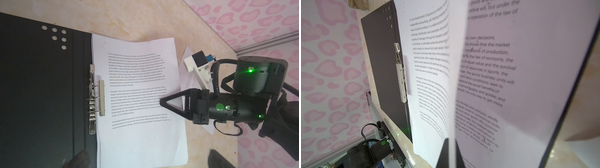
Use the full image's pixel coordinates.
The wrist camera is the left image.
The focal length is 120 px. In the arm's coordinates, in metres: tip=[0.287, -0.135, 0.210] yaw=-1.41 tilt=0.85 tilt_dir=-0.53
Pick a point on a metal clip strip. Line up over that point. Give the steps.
Metal clip strip: at (92, 99)
Going straight down, the gripper lands at: (89, 126)
Gap right in the image ≈ 0.003 m
Gap up in the image ≈ 0.050 m
Image right, in the arm's axes = (cos(yaw), sin(yaw)) = (cos(-1.41), sin(-1.41)) = (0.160, -0.987)
Image up, in the arm's axes = (-sin(yaw), cos(yaw)) = (0.987, 0.160)
Move = gap right · image right + gap up · image up = 0.003 · (0.160, -0.987) + 0.050 · (0.987, 0.160) = (0.050, 0.005) m
Goal = tip + move = (0.287, -0.135) + (0.050, 0.005) = (0.337, -0.130) m
Length of the move = √(0.050² + 0.005²) = 0.050 m
Lined up before the move (within 0.02 m)? 0.050 ≥ 0.02, so no
